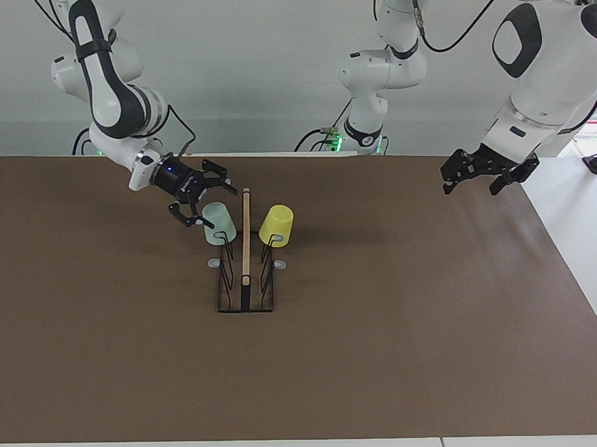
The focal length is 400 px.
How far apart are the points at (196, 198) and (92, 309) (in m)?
0.370
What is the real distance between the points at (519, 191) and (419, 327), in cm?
59.5
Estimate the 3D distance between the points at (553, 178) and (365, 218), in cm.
63.7
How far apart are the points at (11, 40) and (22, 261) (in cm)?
104.0
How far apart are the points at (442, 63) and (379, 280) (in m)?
1.223
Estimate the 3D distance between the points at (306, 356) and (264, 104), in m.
1.296
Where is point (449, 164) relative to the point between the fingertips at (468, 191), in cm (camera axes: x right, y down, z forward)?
-6.8, -4.1, -6.1
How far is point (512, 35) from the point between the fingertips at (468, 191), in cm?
29.2
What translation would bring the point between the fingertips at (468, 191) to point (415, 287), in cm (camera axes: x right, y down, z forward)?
-1.3, 21.7, 21.0
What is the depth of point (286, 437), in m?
0.787
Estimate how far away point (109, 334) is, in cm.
90.3
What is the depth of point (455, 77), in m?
1.771
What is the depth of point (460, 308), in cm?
95.7
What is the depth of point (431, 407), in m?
0.824
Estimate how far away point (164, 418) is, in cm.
80.6
